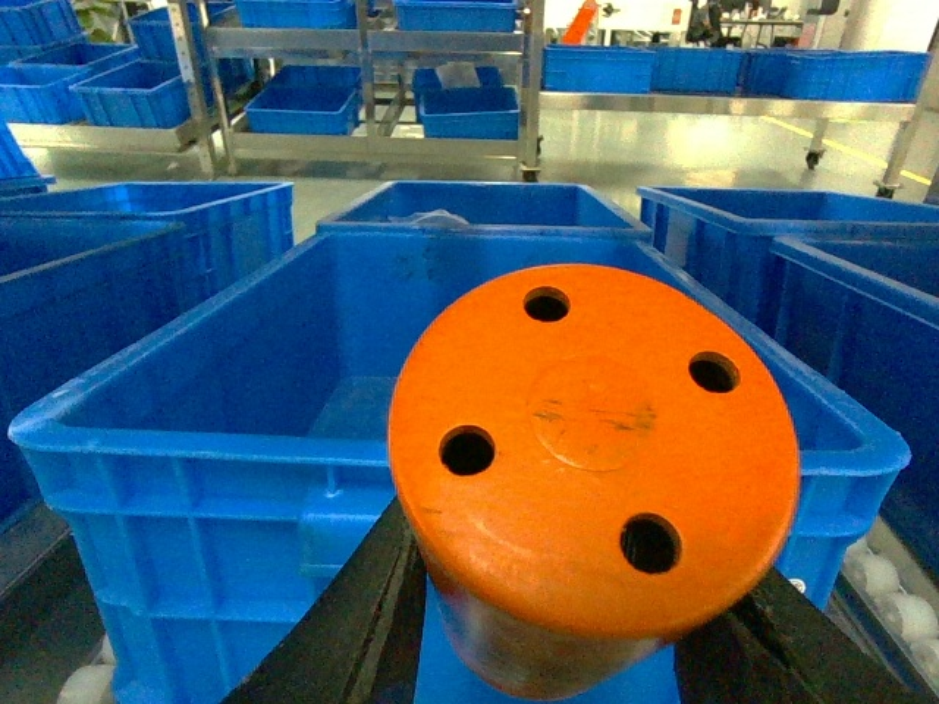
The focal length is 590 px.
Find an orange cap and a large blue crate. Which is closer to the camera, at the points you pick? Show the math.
Orange cap: at (592, 439), depth ≈ 6.1 cm
Large blue crate: at (715, 231), depth ≈ 68.8 cm
Depths: 6.1 < 68.8
Closer to the camera: orange cap
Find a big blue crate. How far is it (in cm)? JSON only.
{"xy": [210, 462], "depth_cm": 20.1}
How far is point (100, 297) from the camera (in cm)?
48.7
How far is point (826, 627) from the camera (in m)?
0.07
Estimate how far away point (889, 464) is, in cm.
19.7
